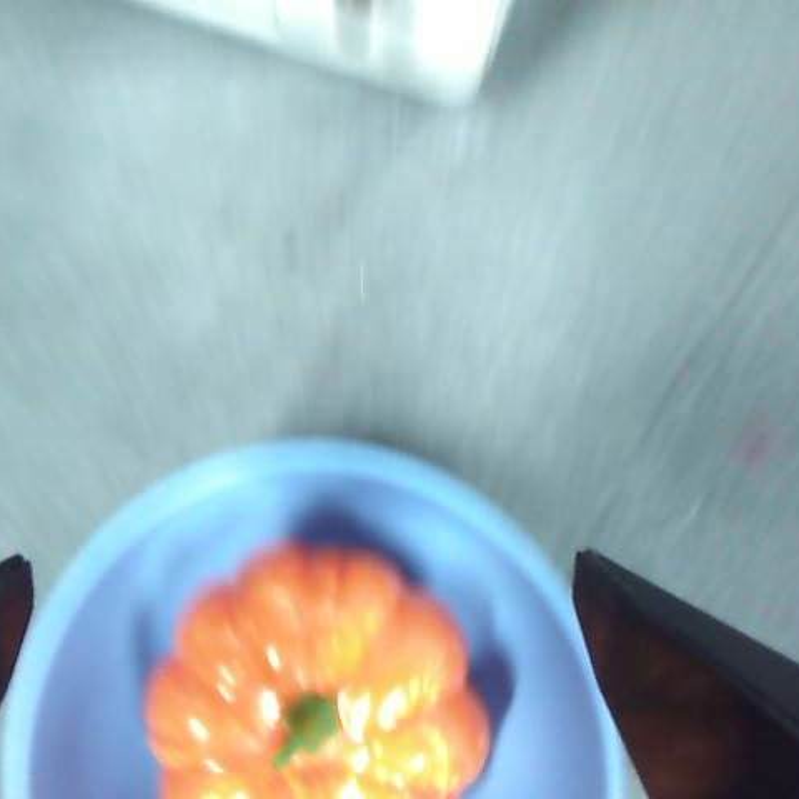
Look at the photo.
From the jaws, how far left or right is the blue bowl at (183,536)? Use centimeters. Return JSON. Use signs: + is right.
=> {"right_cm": -3.2}
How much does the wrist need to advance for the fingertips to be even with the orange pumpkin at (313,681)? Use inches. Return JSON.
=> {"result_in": 1.1}
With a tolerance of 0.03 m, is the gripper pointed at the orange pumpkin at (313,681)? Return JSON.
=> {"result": false}
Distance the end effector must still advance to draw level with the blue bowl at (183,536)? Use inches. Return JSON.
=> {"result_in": 2.6}
